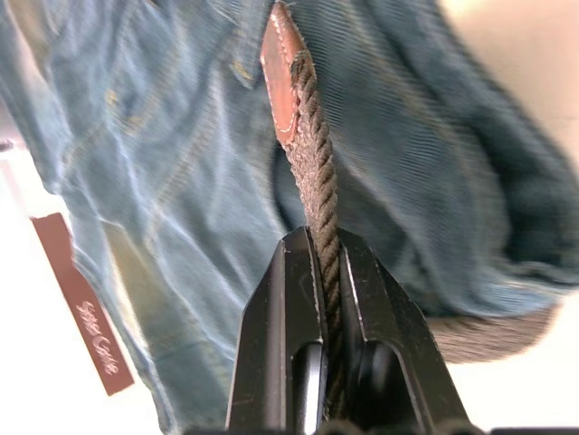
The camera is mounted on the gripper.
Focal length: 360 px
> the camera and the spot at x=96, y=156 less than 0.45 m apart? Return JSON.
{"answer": true}
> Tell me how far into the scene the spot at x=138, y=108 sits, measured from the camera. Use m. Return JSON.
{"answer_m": 0.211}
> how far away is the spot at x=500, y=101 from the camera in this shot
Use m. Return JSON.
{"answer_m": 0.083}
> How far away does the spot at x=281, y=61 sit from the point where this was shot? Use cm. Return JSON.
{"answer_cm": 9.3}
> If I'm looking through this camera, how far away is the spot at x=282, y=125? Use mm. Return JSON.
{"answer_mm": 100}
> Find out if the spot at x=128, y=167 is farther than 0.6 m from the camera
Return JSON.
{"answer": false}
